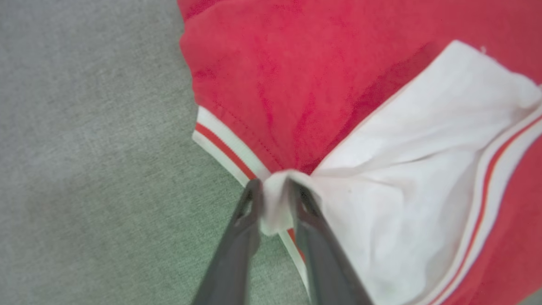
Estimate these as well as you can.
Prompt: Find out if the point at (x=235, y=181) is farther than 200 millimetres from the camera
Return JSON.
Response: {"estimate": false}

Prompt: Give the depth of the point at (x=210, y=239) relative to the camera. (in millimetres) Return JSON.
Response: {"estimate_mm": 124}

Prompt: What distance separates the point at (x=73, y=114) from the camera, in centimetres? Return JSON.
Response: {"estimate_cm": 13.1}

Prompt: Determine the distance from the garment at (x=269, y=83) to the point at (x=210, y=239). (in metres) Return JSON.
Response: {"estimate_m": 0.090}

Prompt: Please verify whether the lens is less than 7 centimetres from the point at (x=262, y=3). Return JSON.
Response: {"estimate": false}

